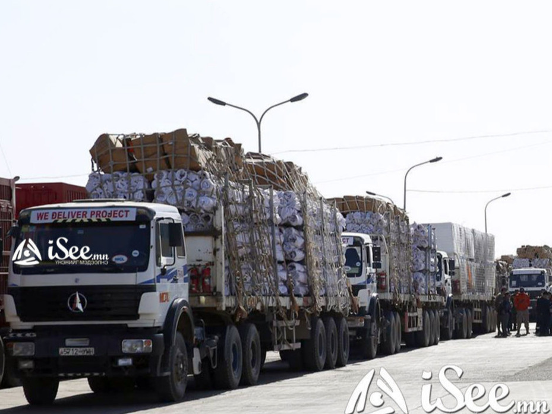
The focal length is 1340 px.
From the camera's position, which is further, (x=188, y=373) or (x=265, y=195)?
(x=265, y=195)

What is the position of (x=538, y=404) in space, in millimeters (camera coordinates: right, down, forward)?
(3146, 2363, 15991)

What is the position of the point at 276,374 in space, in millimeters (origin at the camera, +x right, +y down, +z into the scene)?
(11, 3213, 25600)

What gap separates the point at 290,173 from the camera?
25.1 meters

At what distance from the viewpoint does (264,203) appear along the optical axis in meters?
23.0

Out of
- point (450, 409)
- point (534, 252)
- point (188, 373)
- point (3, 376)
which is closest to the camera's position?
point (450, 409)

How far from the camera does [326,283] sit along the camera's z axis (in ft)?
86.2

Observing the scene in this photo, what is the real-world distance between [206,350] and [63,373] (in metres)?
2.84

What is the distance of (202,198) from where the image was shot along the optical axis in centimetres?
2034

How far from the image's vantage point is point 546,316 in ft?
146

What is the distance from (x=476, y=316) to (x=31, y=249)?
32.3m

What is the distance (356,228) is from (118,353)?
16749 millimetres

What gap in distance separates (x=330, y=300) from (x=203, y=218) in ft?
21.3

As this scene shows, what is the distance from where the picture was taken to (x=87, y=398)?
68.4ft

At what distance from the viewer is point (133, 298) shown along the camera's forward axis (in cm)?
1773

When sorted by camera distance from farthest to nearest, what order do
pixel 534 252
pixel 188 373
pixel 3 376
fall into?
1. pixel 534 252
2. pixel 3 376
3. pixel 188 373

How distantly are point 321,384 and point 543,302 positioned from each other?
2429 cm

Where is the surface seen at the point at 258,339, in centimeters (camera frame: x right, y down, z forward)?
(-30, 223, 2251)

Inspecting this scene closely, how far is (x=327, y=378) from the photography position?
2346 centimetres

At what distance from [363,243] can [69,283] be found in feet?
44.6

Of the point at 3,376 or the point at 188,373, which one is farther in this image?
the point at 3,376

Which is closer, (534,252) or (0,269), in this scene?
(0,269)

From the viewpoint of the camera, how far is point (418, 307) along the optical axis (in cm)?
3693
